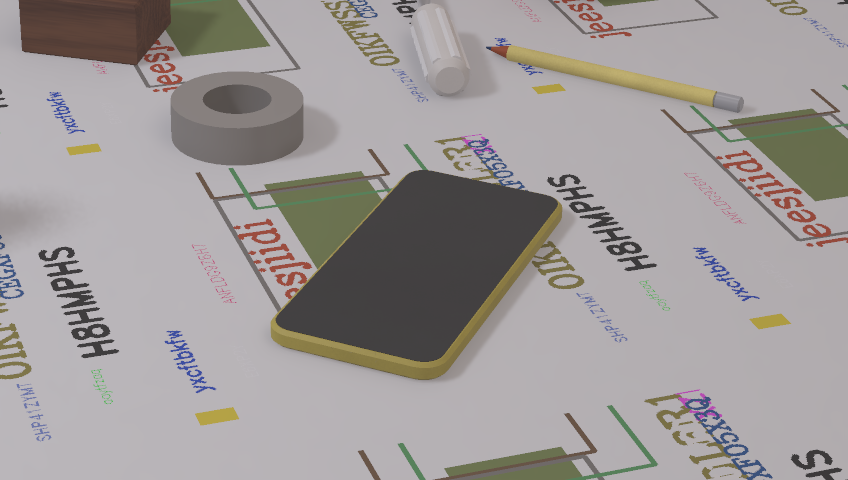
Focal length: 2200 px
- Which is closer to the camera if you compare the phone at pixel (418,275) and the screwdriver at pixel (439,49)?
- The phone is closer.
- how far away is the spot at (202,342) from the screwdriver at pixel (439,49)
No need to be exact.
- Close to 26 centimeters.
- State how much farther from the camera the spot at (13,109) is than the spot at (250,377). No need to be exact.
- The spot at (13,109) is 20 centimeters farther back.
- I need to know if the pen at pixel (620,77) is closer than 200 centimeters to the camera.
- Yes
